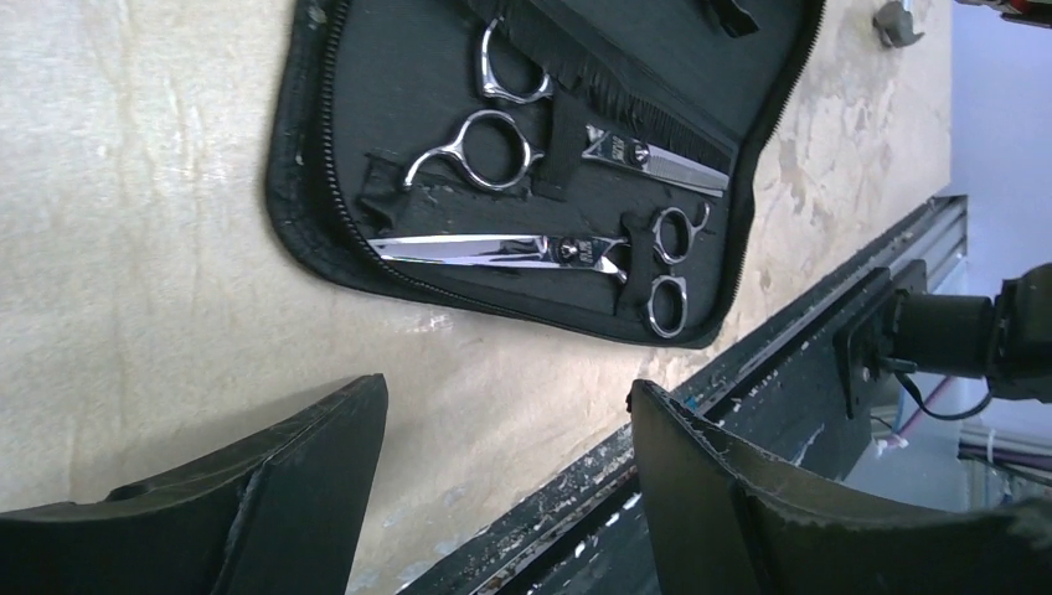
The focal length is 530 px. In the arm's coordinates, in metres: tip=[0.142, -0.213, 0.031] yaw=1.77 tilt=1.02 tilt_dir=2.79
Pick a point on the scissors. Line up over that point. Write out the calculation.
Scissors: at (509, 251)
Where the gripper would land: (452, 376)
Error right in the picture ≈ 0.015 m
Error up in the picture ≈ 0.040 m
Picture right, in the arm's axes = (cos(yaw), sin(yaw)) = (cos(1.77), sin(1.77)) = (-0.198, 0.980)
Picture up, in the arm's axes = (-sin(yaw), cos(yaw)) = (-0.980, -0.198)
Move = error right × picture right + error up × picture up = 0.015 × (-0.198, 0.980) + 0.040 × (-0.980, -0.198) = (-0.042, 0.007) m
Goal = tip + move = (0.142, -0.213) + (-0.042, 0.007) = (0.100, -0.206) m
Length of the move = √((-0.042)² + 0.007²) = 0.043 m
Lined up before the move (within 0.02 m)? 0.043 ≥ 0.02, so no
